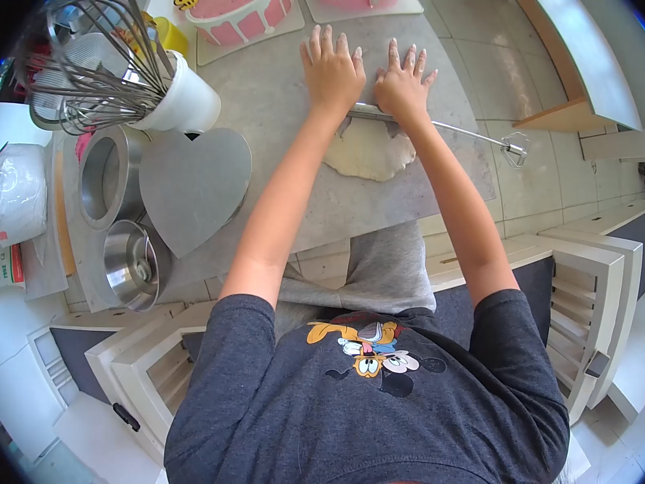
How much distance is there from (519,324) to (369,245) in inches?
10.82

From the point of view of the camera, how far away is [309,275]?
860mm

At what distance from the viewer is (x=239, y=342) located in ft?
0.63

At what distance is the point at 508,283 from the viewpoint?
0.20 metres

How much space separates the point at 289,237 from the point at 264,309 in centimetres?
8.9

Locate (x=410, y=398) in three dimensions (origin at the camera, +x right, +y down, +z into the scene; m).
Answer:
(0.075, 0.135, 0.174)

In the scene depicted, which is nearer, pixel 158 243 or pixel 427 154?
pixel 427 154

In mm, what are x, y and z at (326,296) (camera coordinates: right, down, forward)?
(8, 98, 442)

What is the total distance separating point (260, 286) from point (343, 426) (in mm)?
147

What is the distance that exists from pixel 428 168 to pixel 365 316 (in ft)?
0.77

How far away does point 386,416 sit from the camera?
0.501ft

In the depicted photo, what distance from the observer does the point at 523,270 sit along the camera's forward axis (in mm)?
509

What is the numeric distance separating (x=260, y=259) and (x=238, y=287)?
0.122 ft

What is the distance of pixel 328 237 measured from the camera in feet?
1.21

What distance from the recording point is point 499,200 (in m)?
0.76

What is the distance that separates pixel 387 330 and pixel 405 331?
2.8cm

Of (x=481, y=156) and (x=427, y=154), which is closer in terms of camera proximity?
(x=427, y=154)

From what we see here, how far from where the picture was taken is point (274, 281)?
0.827ft

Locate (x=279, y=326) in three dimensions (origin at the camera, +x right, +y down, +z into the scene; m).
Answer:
(-0.085, 0.163, 0.461)

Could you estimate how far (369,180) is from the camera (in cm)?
34.7
